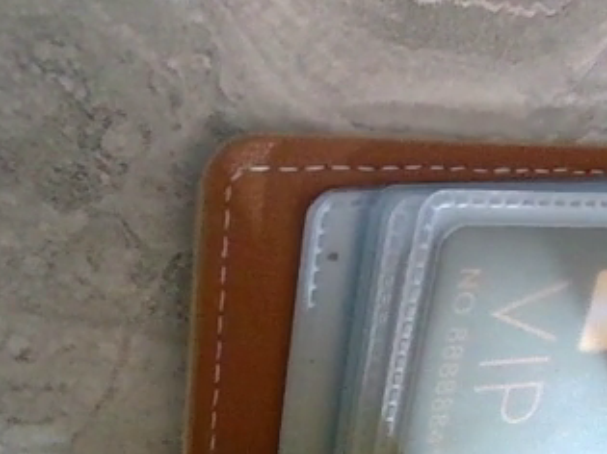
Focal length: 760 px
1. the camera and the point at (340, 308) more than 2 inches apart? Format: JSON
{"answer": true}
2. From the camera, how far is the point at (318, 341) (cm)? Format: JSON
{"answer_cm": 8.6}
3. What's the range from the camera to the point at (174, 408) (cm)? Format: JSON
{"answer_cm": 8.9}
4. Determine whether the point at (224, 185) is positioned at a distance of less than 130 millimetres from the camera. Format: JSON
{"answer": true}
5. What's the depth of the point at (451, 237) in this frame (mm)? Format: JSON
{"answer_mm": 84}
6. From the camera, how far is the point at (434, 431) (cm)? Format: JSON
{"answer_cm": 9.2}
